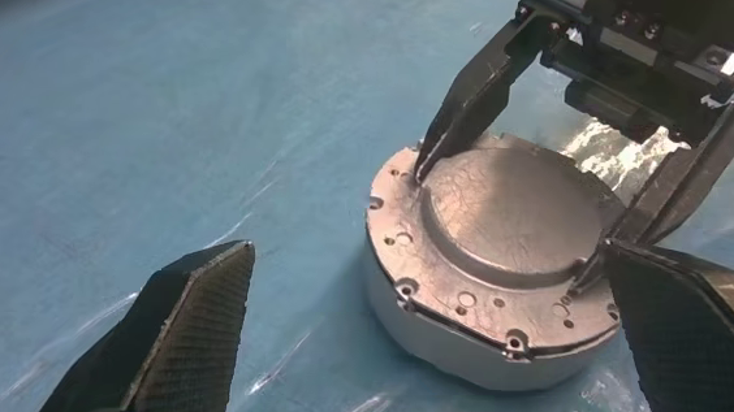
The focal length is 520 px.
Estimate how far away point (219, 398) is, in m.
0.086
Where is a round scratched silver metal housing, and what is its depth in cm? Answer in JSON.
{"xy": [478, 250], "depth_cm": 15.7}
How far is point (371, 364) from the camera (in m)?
0.177
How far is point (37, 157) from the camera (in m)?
0.247
